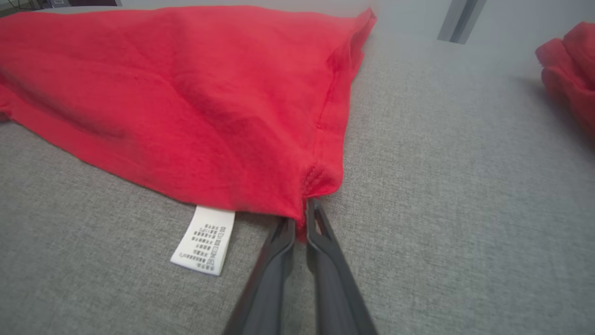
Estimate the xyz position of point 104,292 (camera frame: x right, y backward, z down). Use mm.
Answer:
(-88, -103, 57)

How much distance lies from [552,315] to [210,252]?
0.509 feet

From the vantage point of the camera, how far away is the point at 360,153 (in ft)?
0.471

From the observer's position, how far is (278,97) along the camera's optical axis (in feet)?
0.462

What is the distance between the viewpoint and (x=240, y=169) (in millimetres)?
120

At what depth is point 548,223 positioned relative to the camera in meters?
0.120

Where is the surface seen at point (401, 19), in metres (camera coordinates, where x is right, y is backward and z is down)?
(0.254, -0.552, -0.361)

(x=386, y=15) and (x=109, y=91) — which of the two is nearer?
(x=109, y=91)

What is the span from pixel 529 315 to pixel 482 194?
6.0 centimetres

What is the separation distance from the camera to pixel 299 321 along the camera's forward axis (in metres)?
0.095

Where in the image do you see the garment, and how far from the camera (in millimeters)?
[186, 93], 145 millimeters

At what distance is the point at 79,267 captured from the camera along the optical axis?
0.109 m

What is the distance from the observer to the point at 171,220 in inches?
4.67

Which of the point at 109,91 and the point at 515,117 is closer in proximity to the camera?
the point at 109,91

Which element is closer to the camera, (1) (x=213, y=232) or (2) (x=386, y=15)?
(1) (x=213, y=232)

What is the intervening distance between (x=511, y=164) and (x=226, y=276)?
0.181 m

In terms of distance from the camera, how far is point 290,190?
0.101m

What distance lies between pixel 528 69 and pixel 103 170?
0.410 m
